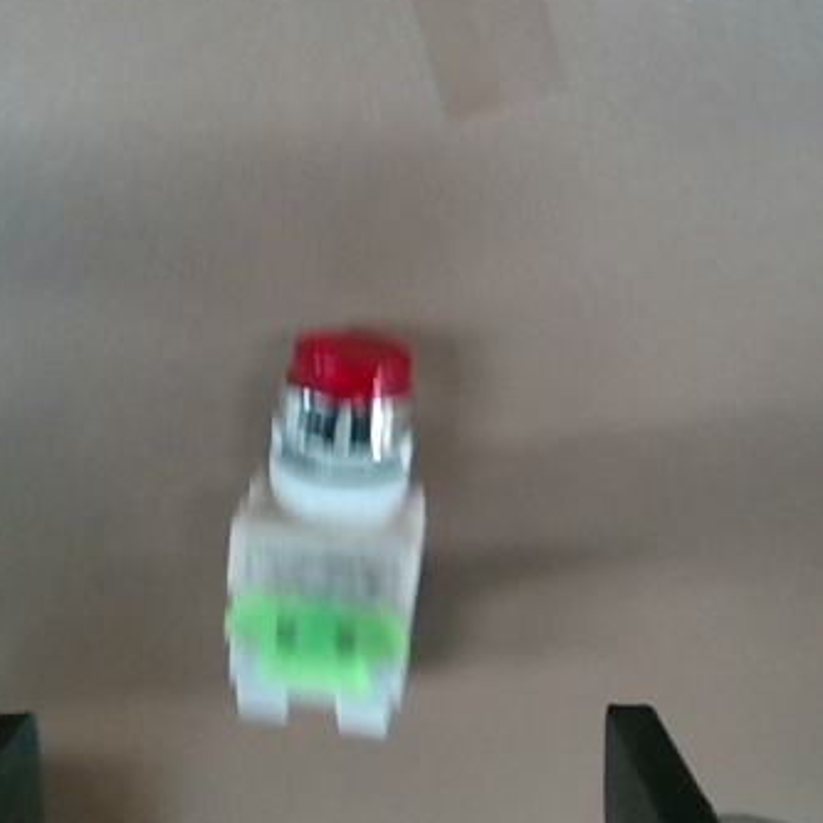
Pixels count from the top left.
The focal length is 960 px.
Operator: What is the lateral distance, with direction, from the gripper tips to the red button?
Robot: 0.2 cm to the left.
Operator: What advance is still needed to bring the fingertips level with the red button?
Robot: 3.0 cm.
